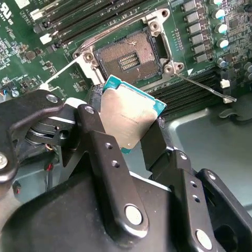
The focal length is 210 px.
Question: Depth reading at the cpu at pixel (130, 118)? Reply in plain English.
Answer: The depth is 6in.

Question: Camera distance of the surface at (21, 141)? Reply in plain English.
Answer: About 3in.

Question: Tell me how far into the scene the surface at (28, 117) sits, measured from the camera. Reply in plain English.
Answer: Depth: 3in.

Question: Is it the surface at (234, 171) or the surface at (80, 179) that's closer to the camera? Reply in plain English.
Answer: The closer one is the surface at (80, 179).

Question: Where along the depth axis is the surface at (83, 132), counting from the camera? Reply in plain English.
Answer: 4in from the camera.

